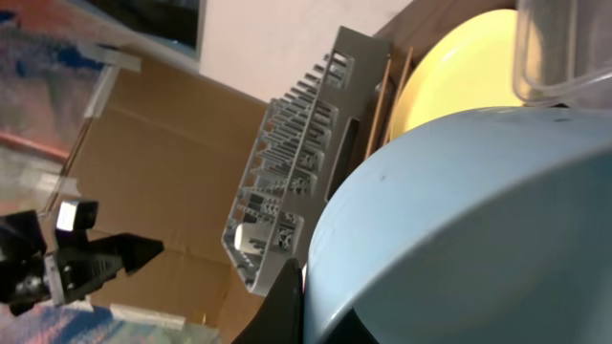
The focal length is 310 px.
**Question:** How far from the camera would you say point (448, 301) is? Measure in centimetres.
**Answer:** ~12.5 centimetres

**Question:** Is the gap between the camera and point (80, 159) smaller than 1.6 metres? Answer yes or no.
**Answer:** Yes

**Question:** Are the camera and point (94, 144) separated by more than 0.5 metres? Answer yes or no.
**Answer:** Yes

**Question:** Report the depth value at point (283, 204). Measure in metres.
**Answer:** ~0.480 metres

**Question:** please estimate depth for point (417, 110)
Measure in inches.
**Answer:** ~15.6 inches

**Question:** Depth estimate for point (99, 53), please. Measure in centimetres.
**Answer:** ~100.9 centimetres

